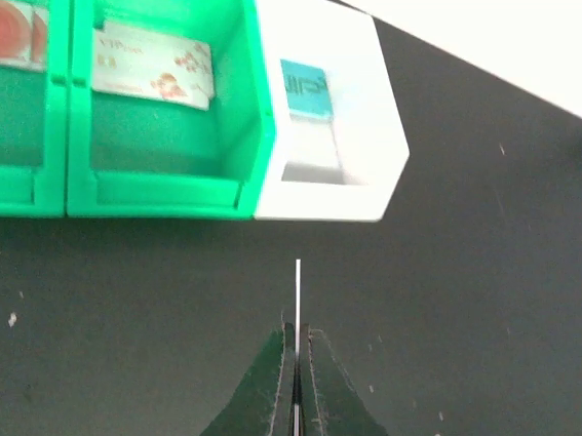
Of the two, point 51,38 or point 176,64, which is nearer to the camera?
point 51,38

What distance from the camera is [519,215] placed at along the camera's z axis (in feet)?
1.681

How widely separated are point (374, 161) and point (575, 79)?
504 millimetres

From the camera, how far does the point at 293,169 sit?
1.177 ft

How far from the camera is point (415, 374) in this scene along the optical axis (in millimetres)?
351

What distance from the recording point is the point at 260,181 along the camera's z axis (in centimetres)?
27.8

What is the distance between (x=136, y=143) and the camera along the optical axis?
296 millimetres

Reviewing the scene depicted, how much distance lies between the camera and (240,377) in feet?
0.921

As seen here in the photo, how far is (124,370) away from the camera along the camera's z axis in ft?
0.816

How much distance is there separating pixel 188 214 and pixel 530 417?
1.281 ft

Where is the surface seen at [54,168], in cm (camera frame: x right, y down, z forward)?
(-12.8, -2.7, 21.7)

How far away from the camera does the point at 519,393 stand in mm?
405

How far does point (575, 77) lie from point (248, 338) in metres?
0.660

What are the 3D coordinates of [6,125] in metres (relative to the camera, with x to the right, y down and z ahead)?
(-0.185, -0.060, 0.259)

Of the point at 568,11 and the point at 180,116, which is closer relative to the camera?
the point at 180,116

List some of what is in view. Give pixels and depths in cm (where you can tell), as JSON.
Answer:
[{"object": "green two-compartment bin", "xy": [160, 188], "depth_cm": 25.2}, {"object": "teal card", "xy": [304, 90], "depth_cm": 38.7}, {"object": "white bin", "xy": [324, 183]}]

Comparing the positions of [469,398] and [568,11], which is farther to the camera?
[568,11]

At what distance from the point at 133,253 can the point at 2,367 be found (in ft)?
0.308
